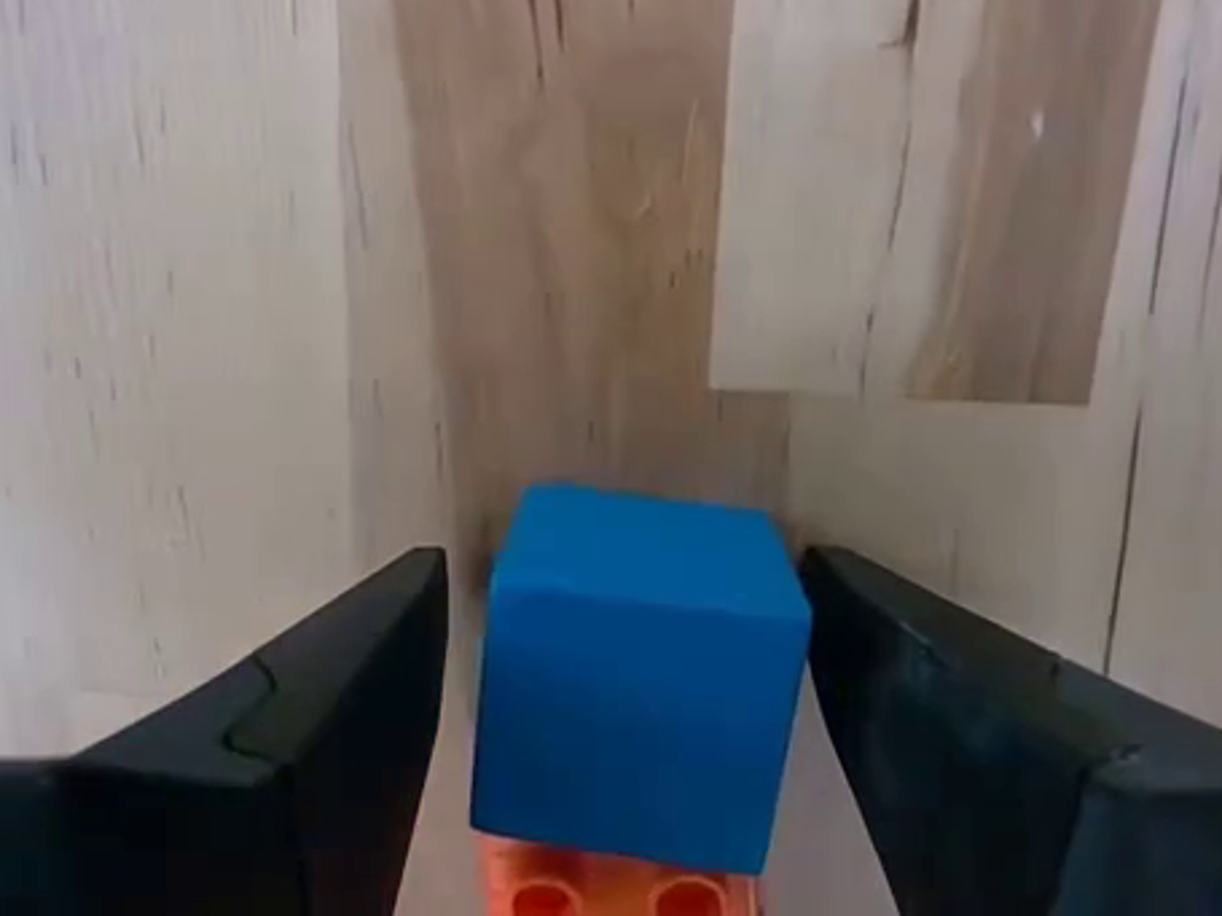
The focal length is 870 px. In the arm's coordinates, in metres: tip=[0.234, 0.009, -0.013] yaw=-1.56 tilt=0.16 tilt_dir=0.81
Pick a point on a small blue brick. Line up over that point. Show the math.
Small blue brick: pixel (645, 646)
Where the gripper would land: (639, 591)
Gap right in the image ≈ 0.001 m
Gap up in the image ≈ 0.006 m, ignoring height (the point only appears below the landing spot because of the viewpoint)
Image right, in the arm's axes = (cos(yaw), sin(yaw)) = (cos(-1.56), sin(-1.56)) = (0.011, -1.000)
Image up, in the arm's axes = (-sin(yaw), cos(yaw)) = (1.000, 0.011)
Move = gap right × image right + gap up × image up = 0.001 × (0.011, -1.000) + 0.006 × (1.000, 0.011) = (0.006, -0.001) m
New position = tip + move = (0.234, 0.009) + (0.006, -0.001) = (0.240, 0.008) m
Distance to move = √(0.006² + (-0.001)²) = 0.006 m
Lined up already (within 0.02 m)? 0.006 < 0.02, so yes
